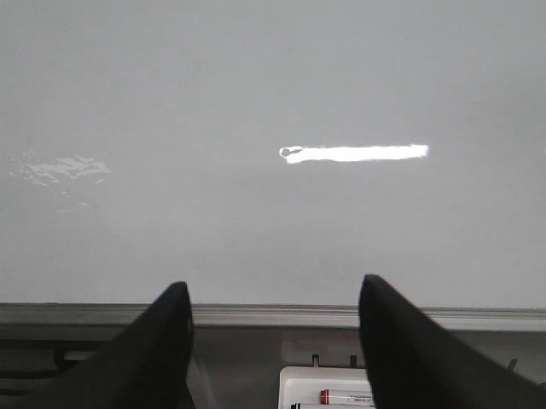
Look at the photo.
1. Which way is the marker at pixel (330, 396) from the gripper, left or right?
right
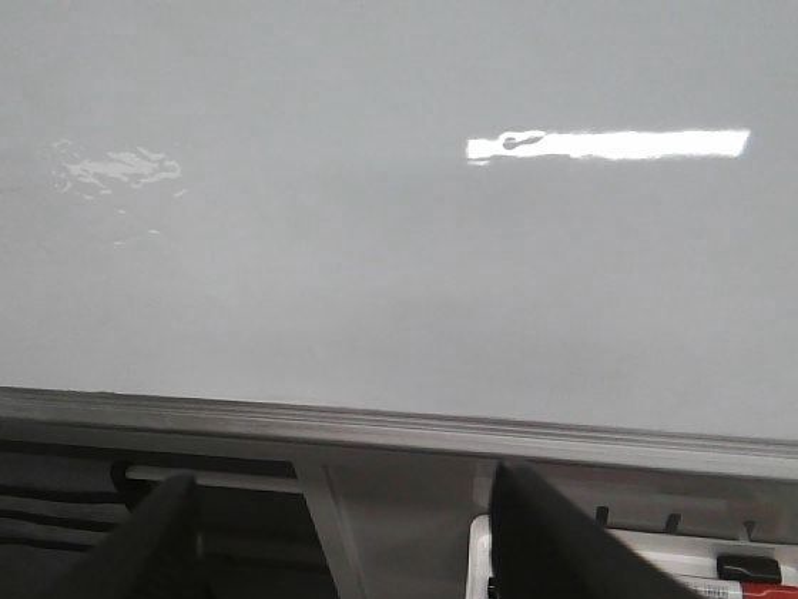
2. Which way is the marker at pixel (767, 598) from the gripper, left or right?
right
